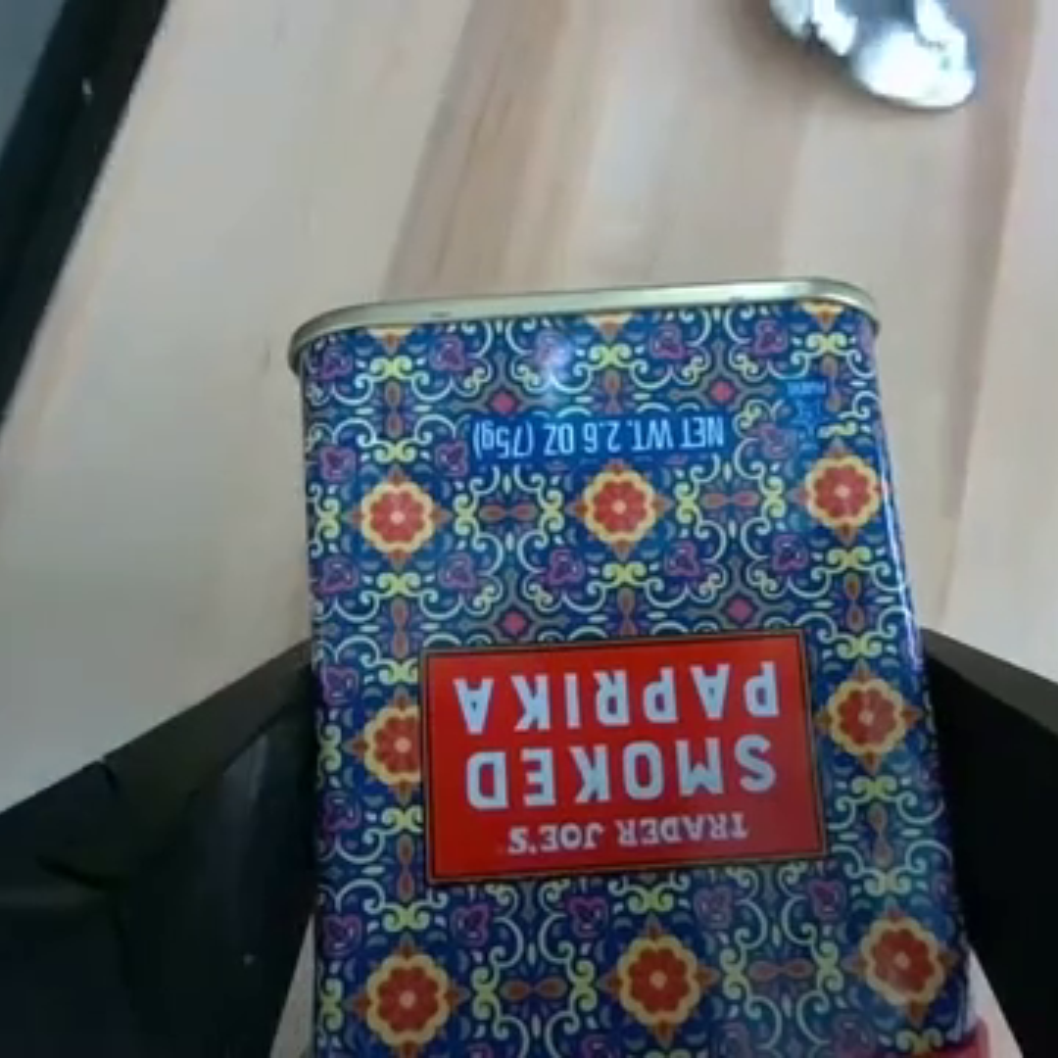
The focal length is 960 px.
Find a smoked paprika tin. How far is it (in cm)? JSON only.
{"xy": [633, 850], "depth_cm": 8.6}
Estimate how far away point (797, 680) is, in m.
0.089
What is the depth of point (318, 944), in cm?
8.4
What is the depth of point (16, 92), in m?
0.198
